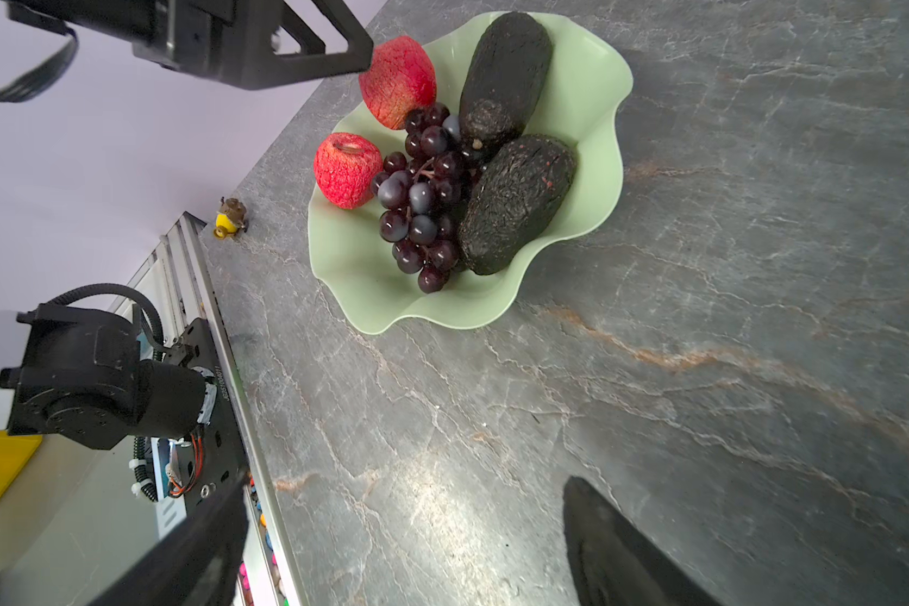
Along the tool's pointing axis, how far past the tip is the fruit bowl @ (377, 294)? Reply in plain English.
Roughly 0.164m ahead of the tips.
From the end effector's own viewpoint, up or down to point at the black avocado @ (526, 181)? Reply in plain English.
Move up in the image.
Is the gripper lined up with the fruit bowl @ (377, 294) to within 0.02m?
no
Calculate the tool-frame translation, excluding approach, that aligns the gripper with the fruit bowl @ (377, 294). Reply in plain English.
Shift 0.014m to the left and 0.029m down.
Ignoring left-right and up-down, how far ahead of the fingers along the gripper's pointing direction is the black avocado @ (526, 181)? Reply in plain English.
Close to 0.138m.
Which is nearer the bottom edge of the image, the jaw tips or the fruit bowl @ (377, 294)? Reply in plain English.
The jaw tips are closer to the bottom edge than the fruit bowl @ (377, 294).
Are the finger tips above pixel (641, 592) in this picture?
Yes.
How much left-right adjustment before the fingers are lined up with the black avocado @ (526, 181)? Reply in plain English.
Best guess: 0.069m to the right.
